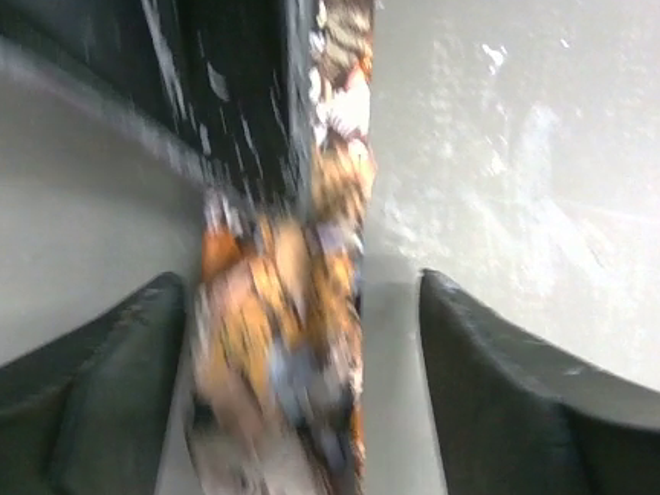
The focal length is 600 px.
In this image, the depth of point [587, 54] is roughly 16.3cm.
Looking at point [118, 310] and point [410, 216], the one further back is point [410, 216].
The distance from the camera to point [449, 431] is 12.2cm.
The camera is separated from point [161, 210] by 14.9cm.
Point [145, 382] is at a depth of 11.5cm.
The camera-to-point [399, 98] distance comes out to 15.6cm.
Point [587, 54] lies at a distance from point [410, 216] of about 6.6cm.
